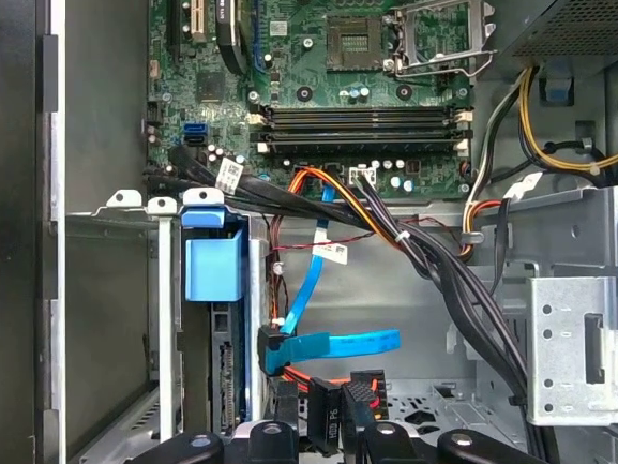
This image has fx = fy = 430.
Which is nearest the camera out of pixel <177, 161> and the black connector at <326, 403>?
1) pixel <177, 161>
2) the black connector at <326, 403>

2

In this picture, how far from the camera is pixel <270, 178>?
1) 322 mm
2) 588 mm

1

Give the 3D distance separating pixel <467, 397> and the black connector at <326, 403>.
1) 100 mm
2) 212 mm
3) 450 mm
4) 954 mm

2

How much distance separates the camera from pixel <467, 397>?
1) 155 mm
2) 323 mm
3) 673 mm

2

